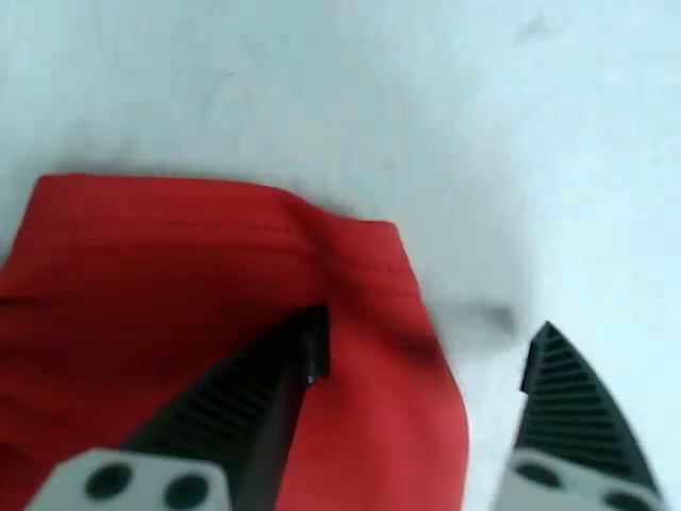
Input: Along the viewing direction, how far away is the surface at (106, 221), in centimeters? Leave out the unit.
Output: 13.0
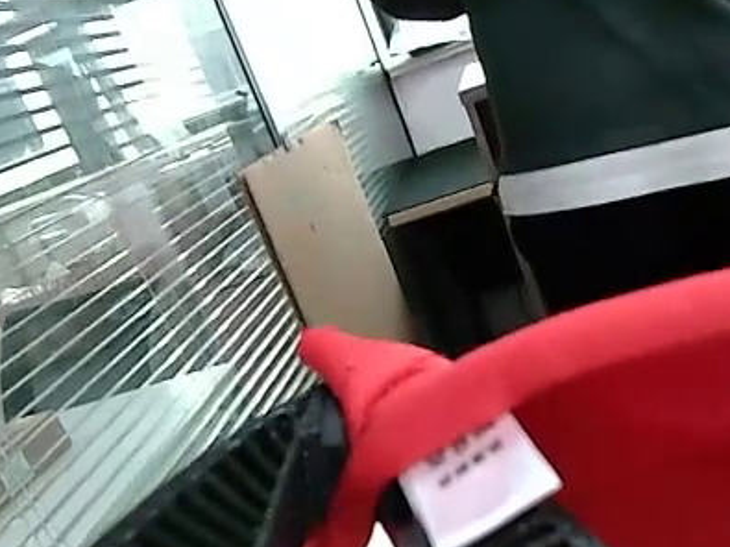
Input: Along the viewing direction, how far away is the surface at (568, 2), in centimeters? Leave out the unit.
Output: 82.3
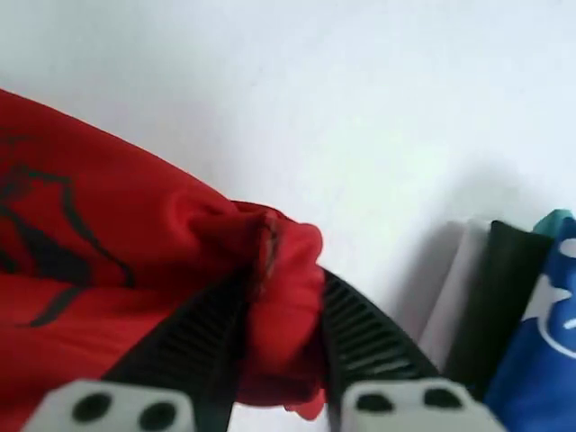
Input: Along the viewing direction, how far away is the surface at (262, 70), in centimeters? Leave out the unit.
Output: 21.0
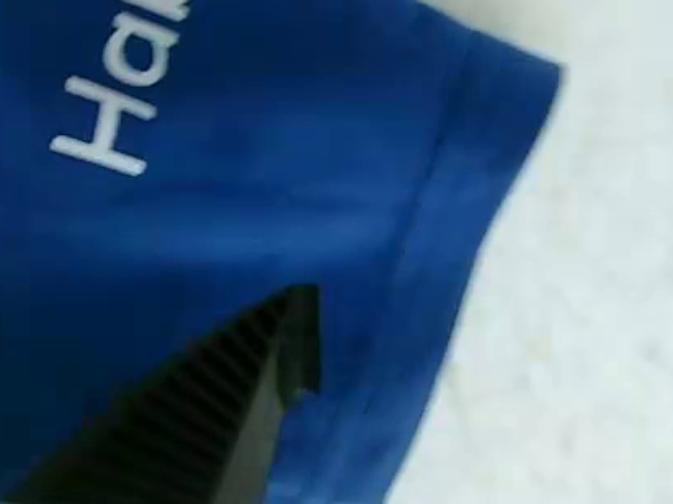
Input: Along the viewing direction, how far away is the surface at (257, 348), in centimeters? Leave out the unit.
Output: 11.5
